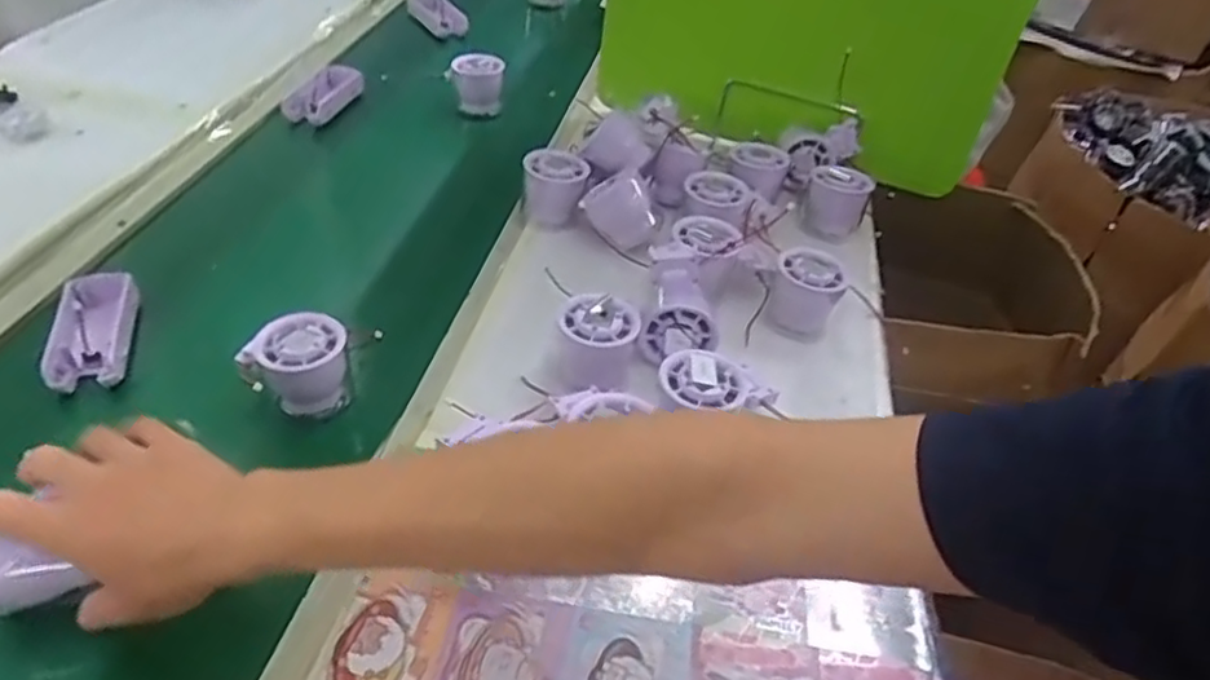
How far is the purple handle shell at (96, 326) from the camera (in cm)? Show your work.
Opposite edges: (97, 273), (72, 393)
Physical span ~ 9.0 cm
Span in pixels = sqrt((97 - 72)**2 + (393 - 273)**2) = 123 px
Focal length ~ 820 px
Distance = focal length * physical span / span in pixels = 820 * 9.0 / 123 = 60.0 cm
